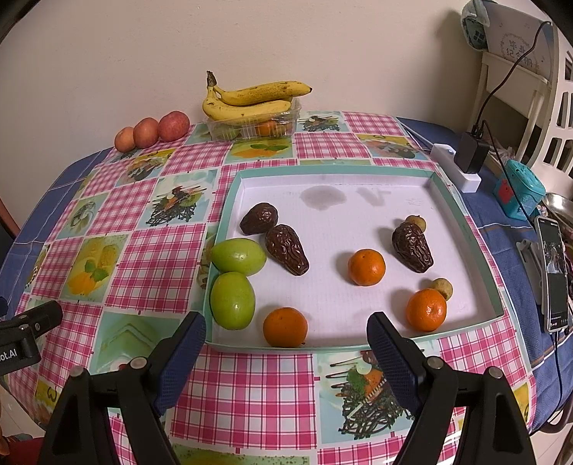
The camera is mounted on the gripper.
Which is nearest the camera out of pixel (x=343, y=439) and pixel (x=377, y=274)? Answer in a sentence. -> Of pixel (x=343, y=439) and pixel (x=377, y=274), the lower depth value goes to pixel (x=343, y=439).
Along the viewing direction, how far away is pixel (x=214, y=299)? Answer in a sentence. -> From the look of it, pixel (x=214, y=299) is 184 mm from the camera.
Is it the case that pixel (x=190, y=88) is closer to the camera than pixel (x=344, y=291)? Return a boolean. -> false
Compute the depth of pixel (x=282, y=209) in camera coordinates. Answer in a sentence. -> From the look of it, pixel (x=282, y=209) is 293 mm from the camera.
Tell me how far into the scene pixel (x=177, y=129) sits, measured from the camera. Answer in a sentence. -> The depth at pixel (x=177, y=129) is 466 mm.
